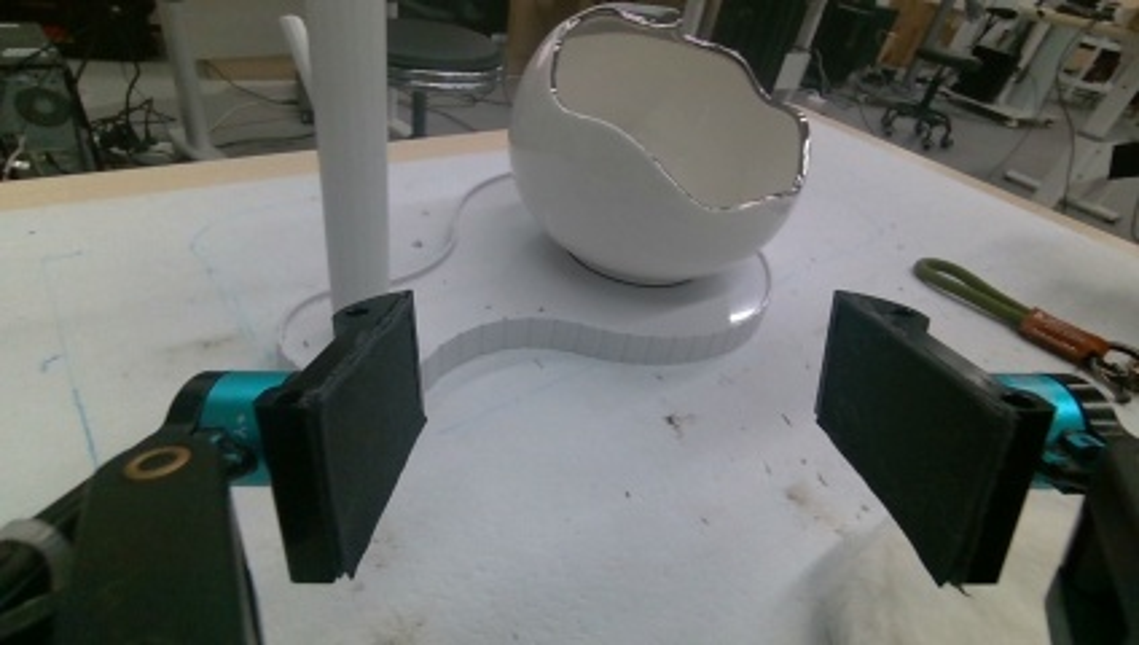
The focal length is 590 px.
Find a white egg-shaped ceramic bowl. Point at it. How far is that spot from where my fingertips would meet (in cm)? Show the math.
Where the fingertips would meet: at (619, 361), depth ≈ 11.4 cm
White egg-shaped ceramic bowl: at (670, 197), depth ≈ 22.0 cm
Forward = object depth − fingertip depth = 22.0 − 11.4 = 10.6 cm
Right of the fingertips ≈ 2.8 cm
Down from the fingertips ≈ -5.5 cm
Distance = √(forward² + right² + down²) = √(10.6² + 2.8² + (-5.5)²) = 12.3 cm
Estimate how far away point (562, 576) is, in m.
0.169
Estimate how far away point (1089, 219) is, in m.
2.678
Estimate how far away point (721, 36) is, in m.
2.449
